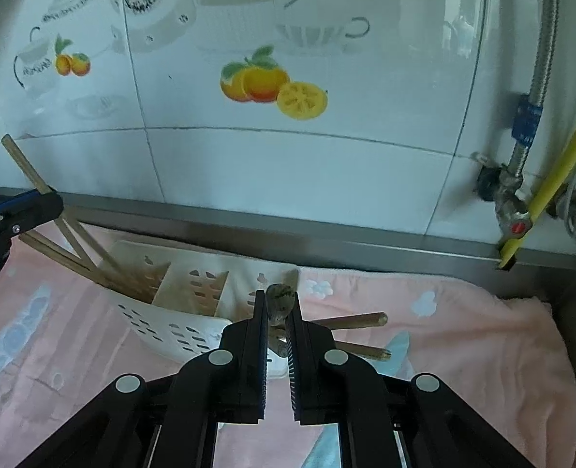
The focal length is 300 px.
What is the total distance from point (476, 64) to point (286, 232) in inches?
10.45

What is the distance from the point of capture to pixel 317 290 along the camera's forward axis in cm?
36.9

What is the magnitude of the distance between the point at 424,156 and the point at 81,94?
0.393 meters

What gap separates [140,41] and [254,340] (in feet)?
0.947

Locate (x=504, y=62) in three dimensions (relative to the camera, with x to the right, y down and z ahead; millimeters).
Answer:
(194, -149, 178)

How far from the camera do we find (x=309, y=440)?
0.266 m

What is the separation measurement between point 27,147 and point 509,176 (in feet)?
2.141

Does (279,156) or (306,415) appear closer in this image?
(306,415)

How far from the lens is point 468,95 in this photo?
0.690 feet

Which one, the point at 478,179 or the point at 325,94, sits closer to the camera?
the point at 325,94

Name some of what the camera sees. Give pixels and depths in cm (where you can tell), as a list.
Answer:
- yellow hose [564, 158]
- pink towel [467, 332]: 33.4 cm
- utensil handle [281, 299]: 12.8 cm
- holder [177, 313]: 22.5 cm

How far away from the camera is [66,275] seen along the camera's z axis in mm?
405

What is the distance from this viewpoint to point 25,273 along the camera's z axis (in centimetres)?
39.7

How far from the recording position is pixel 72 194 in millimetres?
388

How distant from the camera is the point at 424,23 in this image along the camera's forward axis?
0.178m

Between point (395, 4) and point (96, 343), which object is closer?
point (395, 4)

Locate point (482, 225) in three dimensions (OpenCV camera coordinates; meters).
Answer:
(0.235, -0.009, 0.304)

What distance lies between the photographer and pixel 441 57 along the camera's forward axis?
0.195 m
